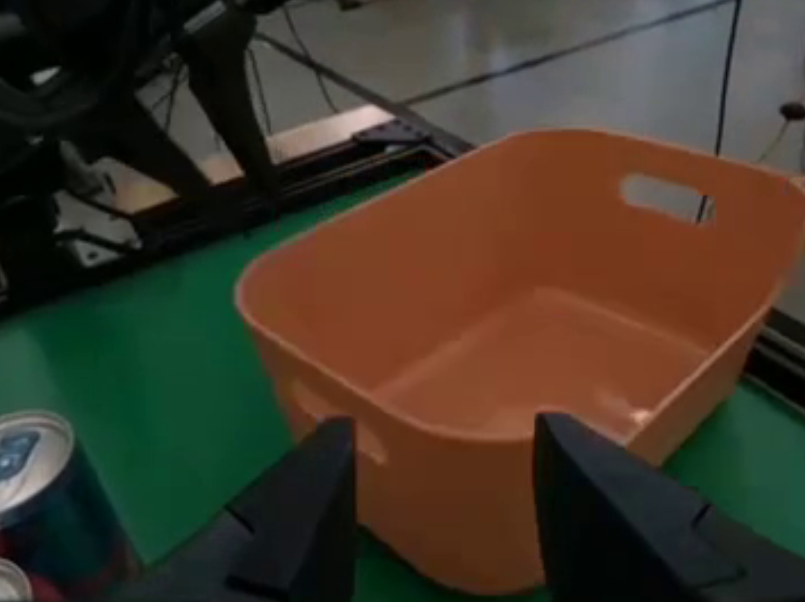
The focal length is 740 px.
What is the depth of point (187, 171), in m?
0.318
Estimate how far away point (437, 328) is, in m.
0.482
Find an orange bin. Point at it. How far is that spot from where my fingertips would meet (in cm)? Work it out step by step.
Where the fingertips would meet: at (430, 443), depth ≈ 10.9 cm
Orange bin: at (535, 362), depth ≈ 47.5 cm
Forward = object depth - fingertip depth = 47.5 - 10.9 = 36.6 cm
Right of the fingertips ≈ 10.3 cm
Down from the fingertips ≈ 1.0 cm
Total distance = sqrt(forward^2 + right^2 + down^2) = sqrt(36.6^2 + 10.3^2 + 1.0^2) = 38.0 cm
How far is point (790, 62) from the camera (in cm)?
286.0
